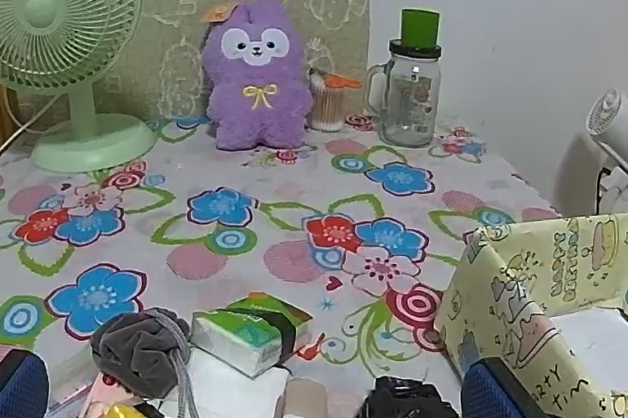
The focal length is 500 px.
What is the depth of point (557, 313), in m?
0.333
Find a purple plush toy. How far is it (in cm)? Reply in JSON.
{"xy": [258, 99], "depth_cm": 63.0}
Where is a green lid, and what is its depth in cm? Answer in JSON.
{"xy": [417, 22], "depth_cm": 59.5}
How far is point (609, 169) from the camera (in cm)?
71.4
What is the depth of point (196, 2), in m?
0.690
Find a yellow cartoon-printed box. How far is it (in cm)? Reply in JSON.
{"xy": [567, 268], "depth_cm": 31.5}
